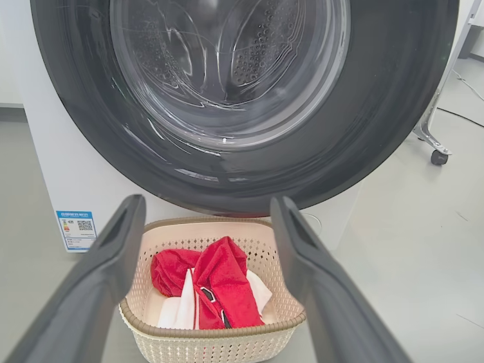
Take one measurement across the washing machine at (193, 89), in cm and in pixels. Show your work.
Actual size ≈ 52.6 cm
Edge pixels: (19, 89), (434, 89)
Size in the image = 434 - 19 = 415 px
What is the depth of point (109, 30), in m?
0.43
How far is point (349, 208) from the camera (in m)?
0.61
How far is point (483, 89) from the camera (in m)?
2.00
